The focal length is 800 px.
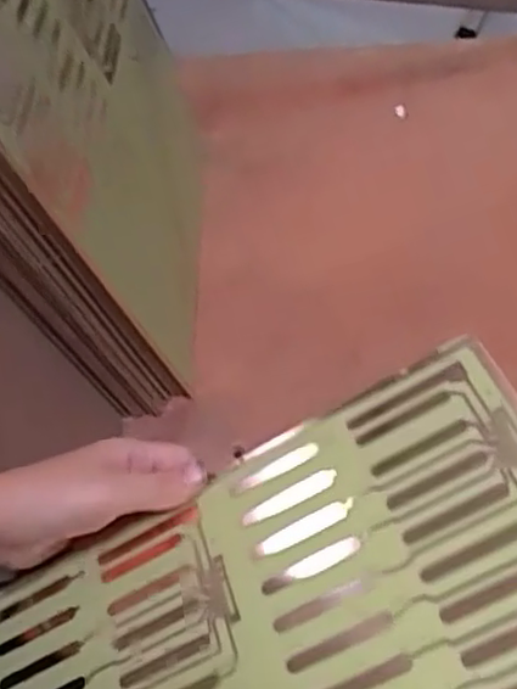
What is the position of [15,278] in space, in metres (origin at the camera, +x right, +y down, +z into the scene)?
(-0.174, -0.047, 0.560)

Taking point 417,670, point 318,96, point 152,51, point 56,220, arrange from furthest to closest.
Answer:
point 318,96
point 152,51
point 56,220
point 417,670

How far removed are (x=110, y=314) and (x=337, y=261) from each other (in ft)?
0.924

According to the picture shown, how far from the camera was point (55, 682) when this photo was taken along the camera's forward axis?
1.399 ft

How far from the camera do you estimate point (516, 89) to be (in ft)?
2.944

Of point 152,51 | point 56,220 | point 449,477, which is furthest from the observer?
point 152,51

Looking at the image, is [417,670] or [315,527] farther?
[315,527]

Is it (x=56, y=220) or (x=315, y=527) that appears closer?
(x=315, y=527)

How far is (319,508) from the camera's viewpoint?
41.3cm

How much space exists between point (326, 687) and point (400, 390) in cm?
14.8

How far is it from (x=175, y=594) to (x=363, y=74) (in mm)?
693

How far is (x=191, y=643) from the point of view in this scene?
406 mm

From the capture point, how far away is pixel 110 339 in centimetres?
64.1

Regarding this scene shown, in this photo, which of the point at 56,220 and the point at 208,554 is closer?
the point at 208,554

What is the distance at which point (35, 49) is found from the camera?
0.520 metres

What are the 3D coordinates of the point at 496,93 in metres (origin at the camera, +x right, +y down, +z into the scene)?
(0.264, -0.280, 0.902)

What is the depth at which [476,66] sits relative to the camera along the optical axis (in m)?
0.910

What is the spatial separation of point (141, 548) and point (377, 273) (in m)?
0.447

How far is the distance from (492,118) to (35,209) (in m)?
0.569

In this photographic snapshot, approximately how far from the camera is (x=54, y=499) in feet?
1.381

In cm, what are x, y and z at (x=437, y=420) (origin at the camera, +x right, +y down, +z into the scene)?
(8.8, 3.7, 41.3)

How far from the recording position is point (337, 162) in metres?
0.881

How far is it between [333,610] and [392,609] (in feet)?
0.090
